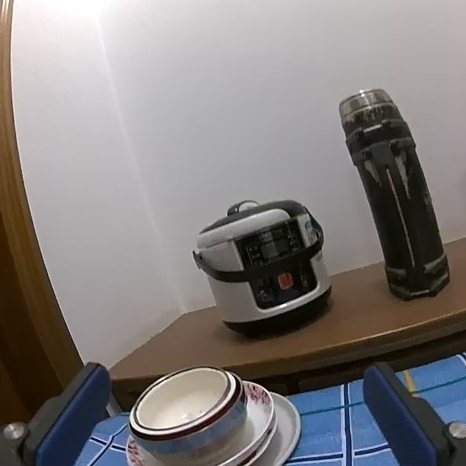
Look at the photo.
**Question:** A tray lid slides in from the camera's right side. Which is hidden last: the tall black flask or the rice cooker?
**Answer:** The rice cooker.

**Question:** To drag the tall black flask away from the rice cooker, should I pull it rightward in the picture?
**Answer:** Yes.

